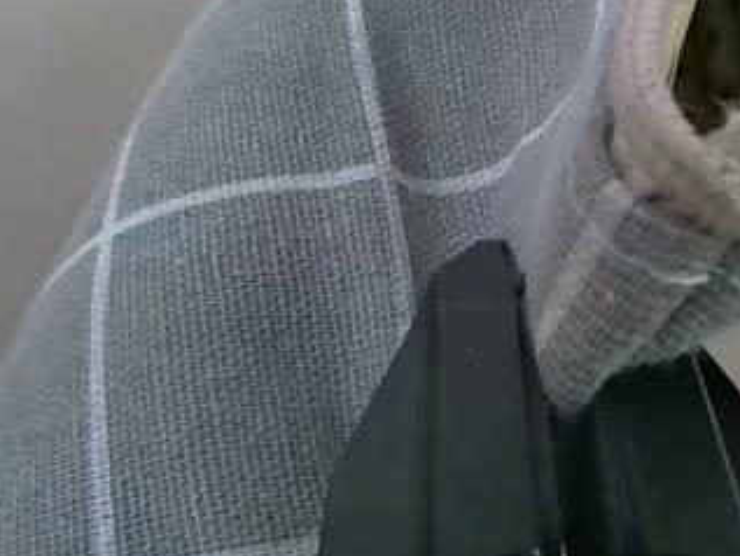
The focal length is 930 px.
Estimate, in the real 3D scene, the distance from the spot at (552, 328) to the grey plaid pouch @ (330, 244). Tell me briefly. 4.3 cm
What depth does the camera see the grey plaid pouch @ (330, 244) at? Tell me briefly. 10.5 cm.
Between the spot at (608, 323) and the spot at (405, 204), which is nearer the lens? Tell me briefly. Closer: the spot at (608, 323)
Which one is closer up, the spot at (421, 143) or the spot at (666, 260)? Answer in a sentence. The spot at (666, 260) is closest.
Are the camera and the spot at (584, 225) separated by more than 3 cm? Yep
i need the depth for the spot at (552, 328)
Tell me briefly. Maybe 6.7 cm.
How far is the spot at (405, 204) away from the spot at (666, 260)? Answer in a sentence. I get 5.0 cm.
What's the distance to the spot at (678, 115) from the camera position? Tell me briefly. 5.8 cm, roughly.
